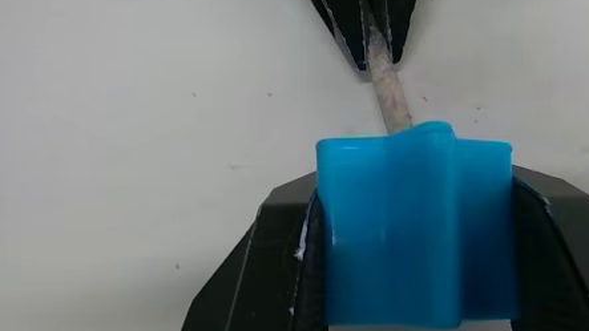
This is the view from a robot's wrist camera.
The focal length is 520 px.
<question>How much is the width of the blue block? Round it.</question>
<answer>3 cm.</answer>
<question>I want to know how far the blue block is from the camera. Round it.</question>
<answer>8 cm.</answer>
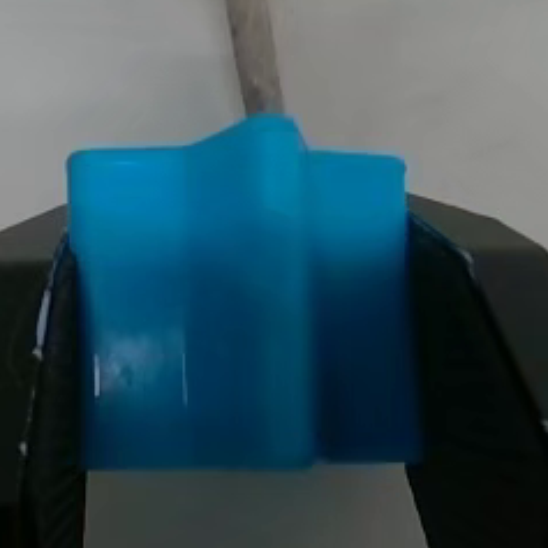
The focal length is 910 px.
<question>I want to know how far the blue block is from the camera. Round it.</question>
<answer>8 cm.</answer>
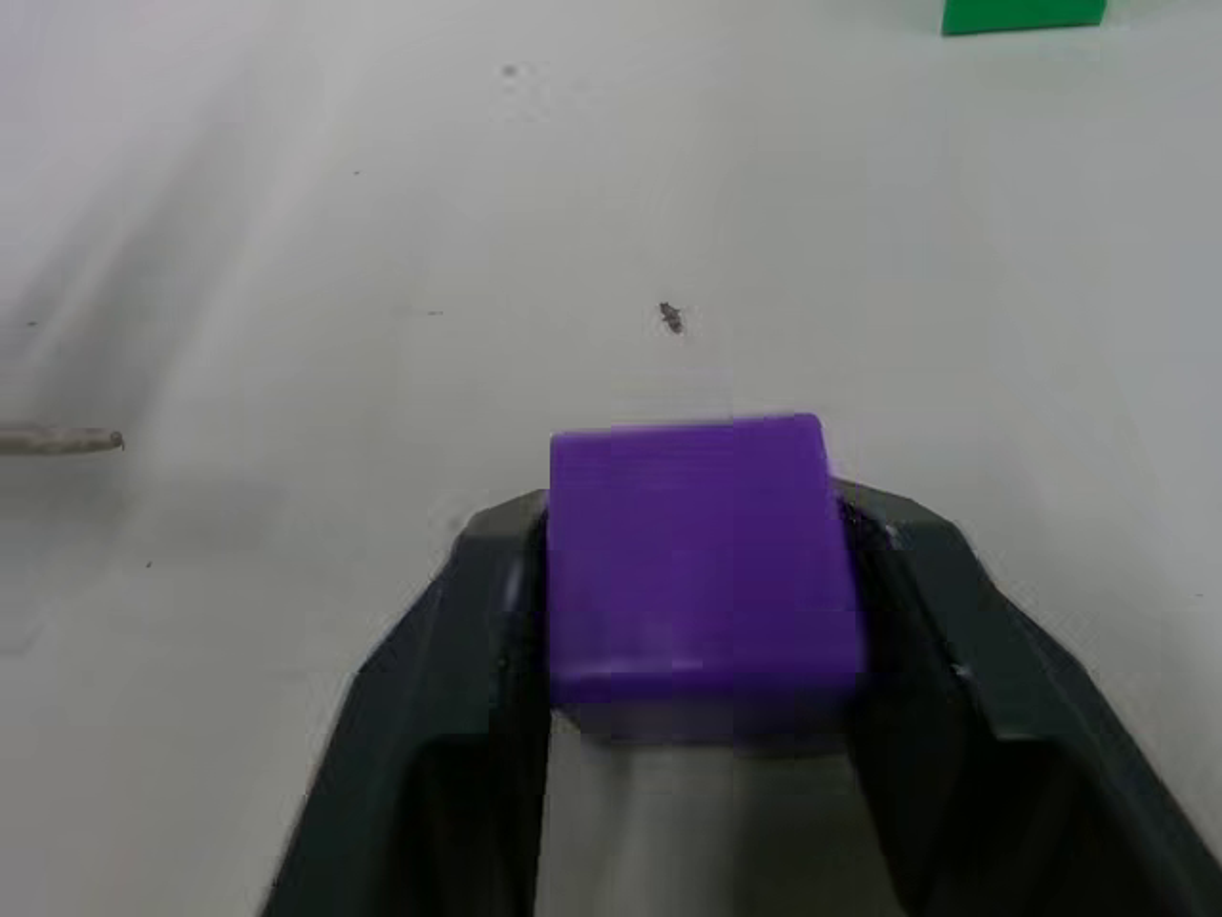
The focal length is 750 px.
<question>I want to know how far the purple block is from the camera. Round it.</question>
<answer>7 cm.</answer>
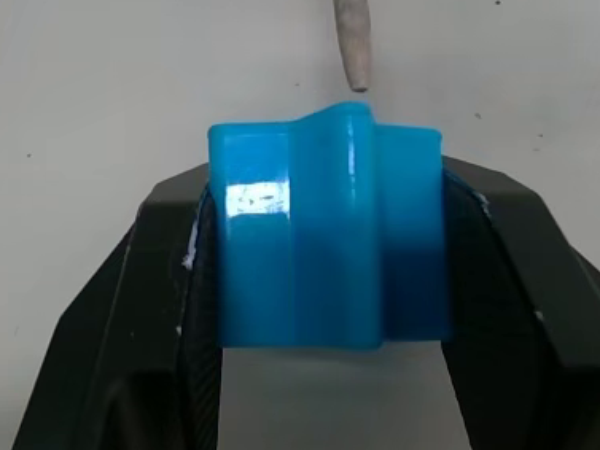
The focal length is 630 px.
<question>I want to know how far the blue block is from the camera. Round it.</question>
<answer>8 cm.</answer>
